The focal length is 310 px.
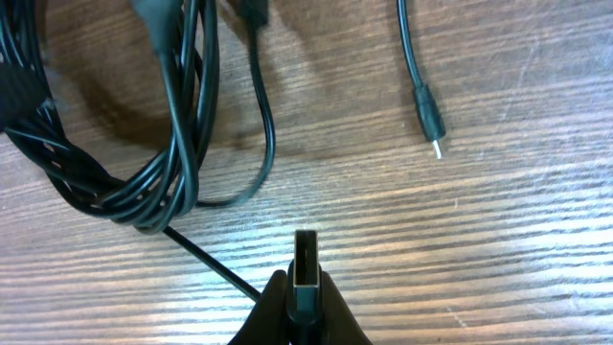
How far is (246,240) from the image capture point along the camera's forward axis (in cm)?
16.0

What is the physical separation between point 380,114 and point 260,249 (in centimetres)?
9.0

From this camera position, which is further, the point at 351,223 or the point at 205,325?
the point at 205,325

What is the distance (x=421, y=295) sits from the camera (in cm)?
15.0

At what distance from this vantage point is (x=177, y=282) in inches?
7.03

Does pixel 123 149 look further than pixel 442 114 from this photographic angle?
Yes

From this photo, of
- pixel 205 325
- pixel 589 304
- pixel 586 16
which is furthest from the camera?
pixel 205 325

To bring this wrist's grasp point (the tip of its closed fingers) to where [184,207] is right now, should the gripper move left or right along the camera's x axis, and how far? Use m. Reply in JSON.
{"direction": "left", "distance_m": 0.047}

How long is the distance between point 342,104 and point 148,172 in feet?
0.272

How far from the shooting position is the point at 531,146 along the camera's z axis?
0.394 ft

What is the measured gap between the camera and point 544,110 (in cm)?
11.6

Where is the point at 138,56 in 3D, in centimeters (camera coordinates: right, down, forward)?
(-7.5, -5.3, 14.1)

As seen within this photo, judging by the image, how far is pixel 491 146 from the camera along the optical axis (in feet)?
0.404

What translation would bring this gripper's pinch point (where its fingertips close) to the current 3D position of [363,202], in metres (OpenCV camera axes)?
(0.027, -0.021, 0.046)

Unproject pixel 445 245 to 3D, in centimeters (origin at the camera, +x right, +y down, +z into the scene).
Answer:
(6.4, 3.3, 14.0)

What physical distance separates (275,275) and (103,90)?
12.9cm

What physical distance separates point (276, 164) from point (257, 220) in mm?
32

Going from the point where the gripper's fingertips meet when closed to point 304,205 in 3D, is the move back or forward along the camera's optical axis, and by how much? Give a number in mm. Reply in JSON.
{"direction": "forward", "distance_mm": 53}

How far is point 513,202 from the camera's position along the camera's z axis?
0.420ft

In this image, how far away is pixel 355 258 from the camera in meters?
0.151

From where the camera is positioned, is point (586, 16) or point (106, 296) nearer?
point (586, 16)

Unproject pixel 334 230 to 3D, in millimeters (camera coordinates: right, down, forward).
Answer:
(15, 28, 148)

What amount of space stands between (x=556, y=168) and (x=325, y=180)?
92 millimetres

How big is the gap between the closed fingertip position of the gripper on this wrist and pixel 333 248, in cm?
5.9

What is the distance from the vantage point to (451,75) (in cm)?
11.8

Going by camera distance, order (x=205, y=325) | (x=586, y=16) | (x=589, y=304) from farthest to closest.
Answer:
(x=205, y=325) → (x=589, y=304) → (x=586, y=16)

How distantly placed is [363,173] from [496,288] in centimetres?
8.2
